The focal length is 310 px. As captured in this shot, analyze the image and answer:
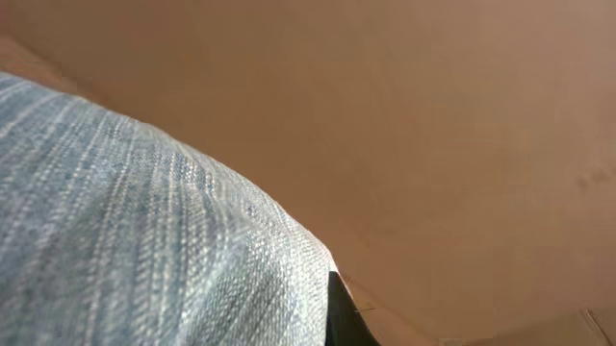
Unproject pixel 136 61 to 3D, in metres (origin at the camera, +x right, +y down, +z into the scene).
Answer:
(-0.225, -0.147, 0.403)

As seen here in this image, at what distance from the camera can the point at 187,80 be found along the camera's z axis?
41.7 centimetres

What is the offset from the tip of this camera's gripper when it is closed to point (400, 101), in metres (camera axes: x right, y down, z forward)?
(0.120, -0.129, 0.313)

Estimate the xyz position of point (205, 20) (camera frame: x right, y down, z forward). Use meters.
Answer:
(-0.122, -0.179, 0.362)

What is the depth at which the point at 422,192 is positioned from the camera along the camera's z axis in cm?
50.1

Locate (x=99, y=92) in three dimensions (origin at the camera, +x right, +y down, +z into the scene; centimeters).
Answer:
(-29.8, -11.5, 43.9)

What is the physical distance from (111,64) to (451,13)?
0.425 metres

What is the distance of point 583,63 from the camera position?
0.350 metres

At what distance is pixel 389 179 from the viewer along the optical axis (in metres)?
0.494

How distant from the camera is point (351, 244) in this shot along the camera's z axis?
0.608m

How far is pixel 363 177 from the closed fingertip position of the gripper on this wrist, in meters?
0.416

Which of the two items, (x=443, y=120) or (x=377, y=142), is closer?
(x=443, y=120)

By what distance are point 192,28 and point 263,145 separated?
0.186m

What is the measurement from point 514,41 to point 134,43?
0.451 metres

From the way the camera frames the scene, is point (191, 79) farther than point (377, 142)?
No

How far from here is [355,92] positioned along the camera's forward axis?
40.8cm

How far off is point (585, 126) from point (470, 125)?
140mm

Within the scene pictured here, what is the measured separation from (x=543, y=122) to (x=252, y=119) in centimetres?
38.9

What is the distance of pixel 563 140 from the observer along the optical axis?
0.414m

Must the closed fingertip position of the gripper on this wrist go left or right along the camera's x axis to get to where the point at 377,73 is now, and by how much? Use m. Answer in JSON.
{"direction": "right", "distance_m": 0.085}

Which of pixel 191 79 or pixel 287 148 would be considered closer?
pixel 191 79

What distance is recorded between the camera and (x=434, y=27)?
0.347m

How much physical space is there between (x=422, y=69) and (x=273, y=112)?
202 mm

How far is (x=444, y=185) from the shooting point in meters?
0.487
